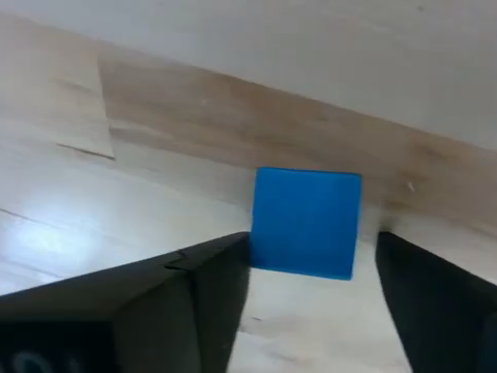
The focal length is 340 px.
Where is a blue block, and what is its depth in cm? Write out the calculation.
Pixel: (303, 234)
Edges: (253, 218), (357, 227)
Size in pixels = sqrt((357 - 253)**2 + (227 - 218)**2) = 104 px
Actual size ~ 3.0 cm
Distance from the camera = focal length * actual size / size in pixels = 340 * 3.0 / 104 = 9.8 cm
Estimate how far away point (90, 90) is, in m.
0.09
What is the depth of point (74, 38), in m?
0.08
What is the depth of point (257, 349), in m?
0.17
